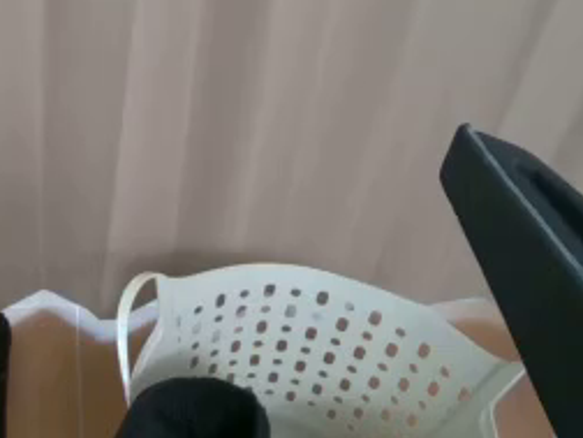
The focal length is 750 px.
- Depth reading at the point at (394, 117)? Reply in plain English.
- The camera is separated from the point at (394, 117) by 111.5 centimeters.
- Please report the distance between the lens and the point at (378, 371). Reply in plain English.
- The distance from the camera to the point at (378, 371) is 106.4 centimeters.
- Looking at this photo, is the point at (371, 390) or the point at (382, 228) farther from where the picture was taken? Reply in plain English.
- Given the point at (371, 390) and the point at (382, 228), the farther one from the lens is the point at (382, 228).
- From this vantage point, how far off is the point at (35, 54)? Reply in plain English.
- The estimated depth of the point at (35, 54) from the camera is 94.6 centimeters.
